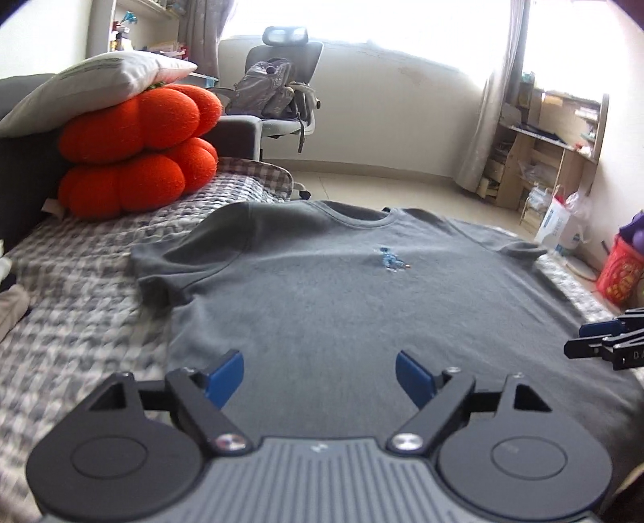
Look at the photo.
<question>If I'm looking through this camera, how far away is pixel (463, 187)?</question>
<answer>224.9 centimeters</answer>
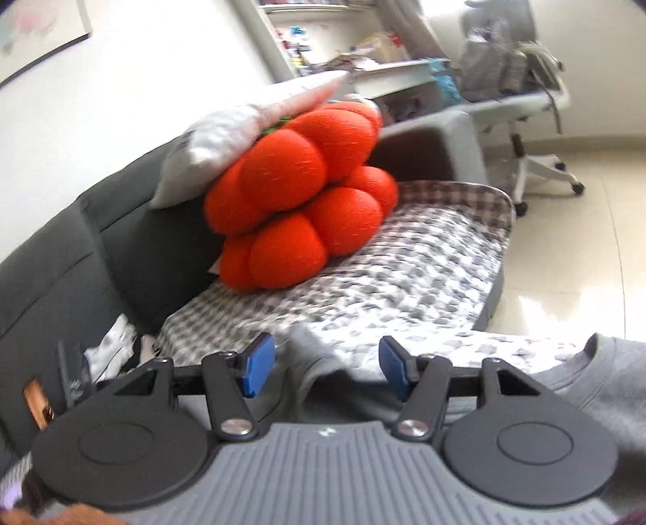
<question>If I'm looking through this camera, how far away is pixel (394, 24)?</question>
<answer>137.1 centimeters</answer>
